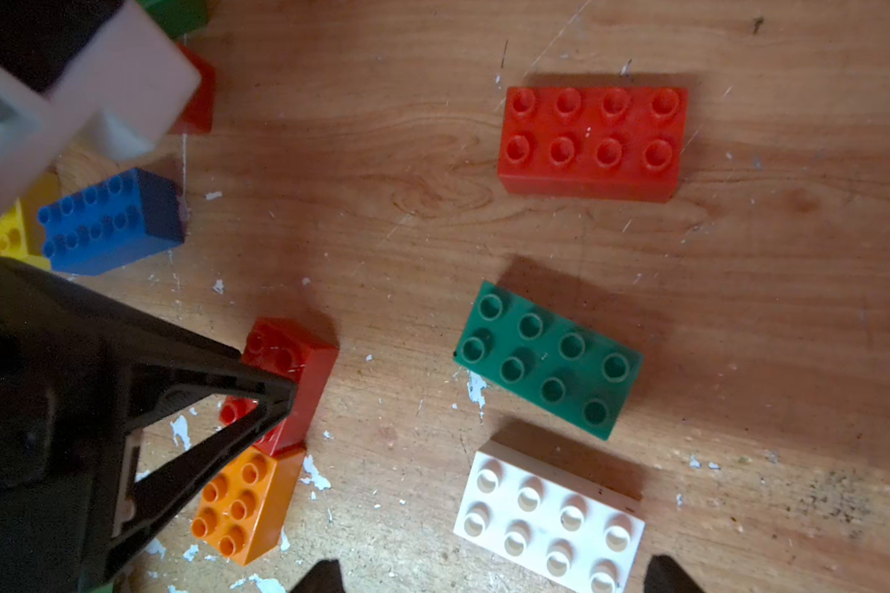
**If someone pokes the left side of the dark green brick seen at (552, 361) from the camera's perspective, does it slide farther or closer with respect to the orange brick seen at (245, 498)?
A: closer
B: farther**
B

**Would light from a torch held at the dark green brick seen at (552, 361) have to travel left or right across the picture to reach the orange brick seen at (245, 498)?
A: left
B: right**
A

